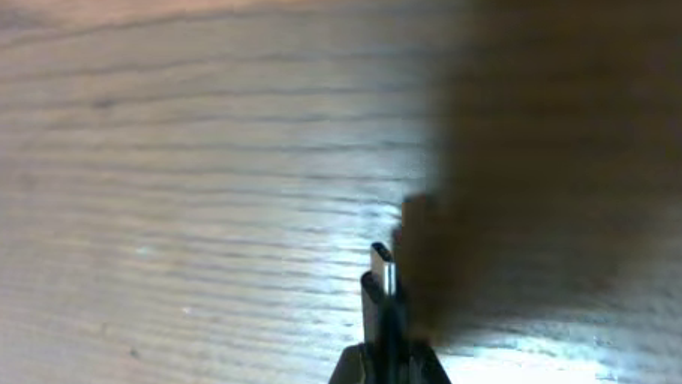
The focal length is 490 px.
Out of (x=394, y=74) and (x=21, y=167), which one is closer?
(x=394, y=74)

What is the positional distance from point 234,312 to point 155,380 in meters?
0.041

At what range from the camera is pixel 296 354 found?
0.113 m

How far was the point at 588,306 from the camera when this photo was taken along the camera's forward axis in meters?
0.082

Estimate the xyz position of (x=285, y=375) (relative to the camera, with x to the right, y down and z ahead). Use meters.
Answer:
(-0.013, 0.044, 0.117)

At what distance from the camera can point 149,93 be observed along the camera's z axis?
0.340 ft

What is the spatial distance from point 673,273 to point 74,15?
0.403 feet

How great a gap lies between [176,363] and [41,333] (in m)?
0.050

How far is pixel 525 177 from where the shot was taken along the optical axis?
0.080 meters

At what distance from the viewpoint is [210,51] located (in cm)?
9.4

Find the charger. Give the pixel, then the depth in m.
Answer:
(381,299), 0.088 m

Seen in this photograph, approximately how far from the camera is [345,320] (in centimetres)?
10.4

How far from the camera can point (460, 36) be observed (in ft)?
0.249

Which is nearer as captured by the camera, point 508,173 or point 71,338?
point 508,173

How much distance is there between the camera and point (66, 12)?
0.342ft

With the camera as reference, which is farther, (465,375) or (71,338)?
(71,338)

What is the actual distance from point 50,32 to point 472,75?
9.0 centimetres

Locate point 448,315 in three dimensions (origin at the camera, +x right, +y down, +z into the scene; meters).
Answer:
(0.021, 0.024, 0.094)
